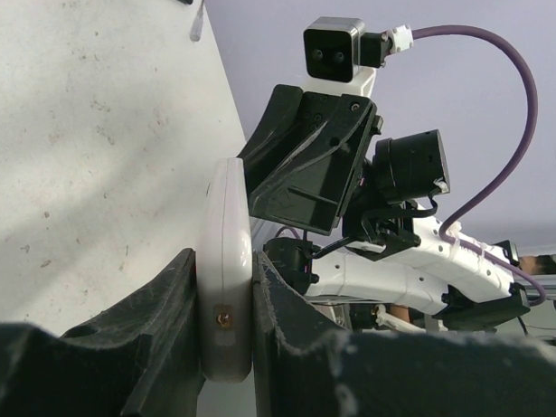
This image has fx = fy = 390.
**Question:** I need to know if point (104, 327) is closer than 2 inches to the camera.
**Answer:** No

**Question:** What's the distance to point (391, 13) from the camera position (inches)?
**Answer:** 26.4 inches

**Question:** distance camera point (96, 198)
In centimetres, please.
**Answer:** 39.8 centimetres

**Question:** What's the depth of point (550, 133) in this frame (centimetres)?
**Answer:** 74.3 centimetres

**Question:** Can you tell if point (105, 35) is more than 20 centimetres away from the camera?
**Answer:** Yes

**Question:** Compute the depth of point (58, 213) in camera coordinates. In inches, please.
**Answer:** 13.9 inches

